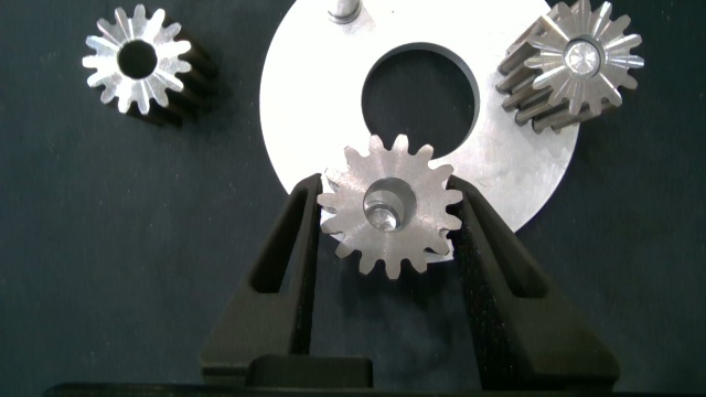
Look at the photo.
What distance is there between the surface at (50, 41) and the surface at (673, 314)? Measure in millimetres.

~308 millimetres

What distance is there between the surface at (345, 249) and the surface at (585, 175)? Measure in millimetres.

~124 millimetres

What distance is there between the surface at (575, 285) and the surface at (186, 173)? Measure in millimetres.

~182 millimetres

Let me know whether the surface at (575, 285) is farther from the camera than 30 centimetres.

nope

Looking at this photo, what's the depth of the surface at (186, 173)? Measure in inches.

Its depth is about 6.2 inches.

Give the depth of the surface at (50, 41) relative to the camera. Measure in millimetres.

Close to 159 millimetres.

